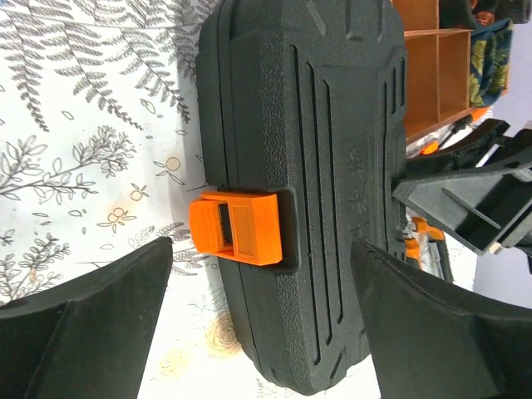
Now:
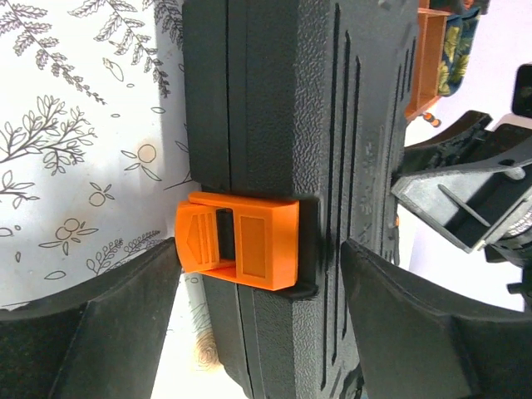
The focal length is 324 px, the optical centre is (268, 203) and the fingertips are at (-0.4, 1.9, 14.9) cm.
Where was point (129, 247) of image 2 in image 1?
[159, 233]
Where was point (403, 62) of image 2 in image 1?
[390, 80]
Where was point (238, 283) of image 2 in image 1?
[238, 262]
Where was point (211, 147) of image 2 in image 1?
[214, 156]
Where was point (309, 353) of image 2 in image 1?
[296, 324]
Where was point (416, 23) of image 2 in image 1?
[402, 46]
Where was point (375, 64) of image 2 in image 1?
[349, 84]
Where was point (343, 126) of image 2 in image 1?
[315, 135]
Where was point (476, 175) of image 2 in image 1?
[482, 179]
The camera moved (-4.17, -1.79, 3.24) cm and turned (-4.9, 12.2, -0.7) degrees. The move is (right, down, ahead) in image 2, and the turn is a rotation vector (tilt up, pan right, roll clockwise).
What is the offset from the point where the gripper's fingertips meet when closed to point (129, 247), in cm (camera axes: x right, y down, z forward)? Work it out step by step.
Match in image 1: (159, 233)
Lens distortion: small
Corrected for the turn = (159, 233) rotated by (4.9, -12.2, 0.7) degrees = (75, 205)
Disparity in x = 75 - 129 = -54 px
Pixels from centre = 75 - 268 = -193 px
Depth = (focal length * move right - pixels from centre * move ahead) / disparity = (324 * (-4.17) - (-193) * 3.24) / (-54) = (-1351.08 - (-625.32)) / (-54) = -725.76 / (-54) = 13.4 cm
Right of the camera = (x - centre x) * depth / focal length = (129 - 268) * 13.4 / 324 = -5.7 cm
Down from the camera = (y - centre y) * depth / focal length = (247 - 203) * 13.4 / 324 = 1.8 cm
From the fingertips = (right, down, depth) - fingertips = (-5.7, 1.8, 13.4) - (-0.4, 1.9, 14.9) = (-5.3, -0.1, -1.5) cm
Would the fingertips close on that exact spot? no
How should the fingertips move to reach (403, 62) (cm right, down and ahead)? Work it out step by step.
Match in image 1: (390, 80)
Lens distortion: small
Corrected for the turn = (390, 80) rotated by (4.9, -12.2, 0.7) degrees = (320, 56)
Disparity in x = 320 - 403 = -83 px
Pixels from centre = 320 - 268 = 52 px
Depth = (focal length * move right - pixels from centre * move ahead) / disparity = (324 * (-4.17) - 52 * 3.24) / (-83) = (-1351.08 - 168.48) / (-83) = -1519.56 / (-83) = 18.3 cm
Right of the camera: about 7.7 cm
Down from the camera: about -8.1 cm
From the fingertips = (right, down, depth) - fingertips = (7.7, -8.1, 18.3) - (-0.4, 1.9, 14.9) = (8.1, -10.0, 3.4) cm
Would the fingertips close on that exact spot? no
